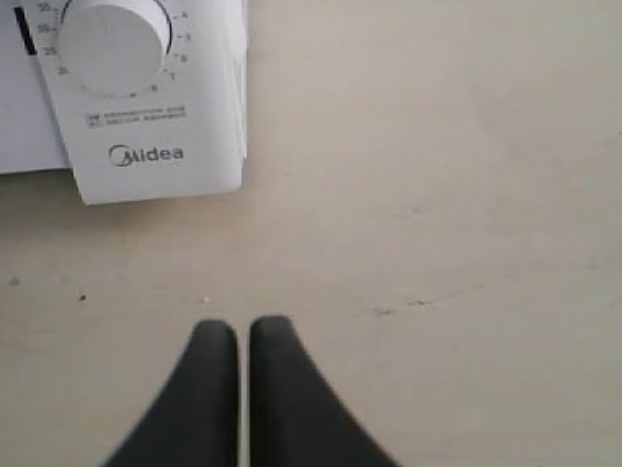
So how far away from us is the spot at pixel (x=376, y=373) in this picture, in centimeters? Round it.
Roughly 33 cm.
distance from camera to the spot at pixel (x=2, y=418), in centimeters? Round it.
Roughly 33 cm.
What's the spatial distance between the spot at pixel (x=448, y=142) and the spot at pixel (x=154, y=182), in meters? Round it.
Roughly 0.17 m.
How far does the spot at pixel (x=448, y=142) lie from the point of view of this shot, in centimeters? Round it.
Roughly 45 cm.
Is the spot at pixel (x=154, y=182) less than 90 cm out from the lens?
Yes.
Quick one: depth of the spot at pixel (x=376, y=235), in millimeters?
Roughly 396 mm.
